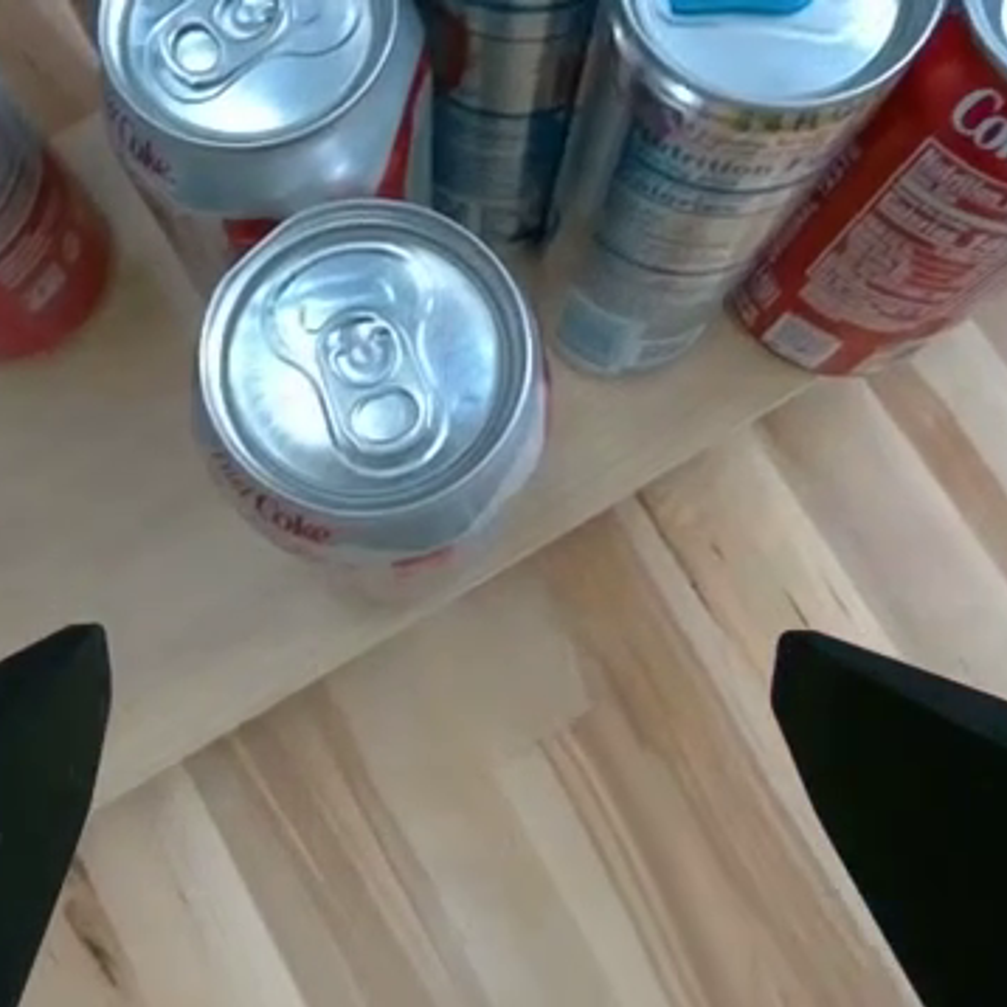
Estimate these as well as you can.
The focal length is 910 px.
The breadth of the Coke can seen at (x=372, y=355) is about 6 centimetres.
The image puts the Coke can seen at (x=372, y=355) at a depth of 15 centimetres.
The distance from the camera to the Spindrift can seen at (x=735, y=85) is 14 centimetres.
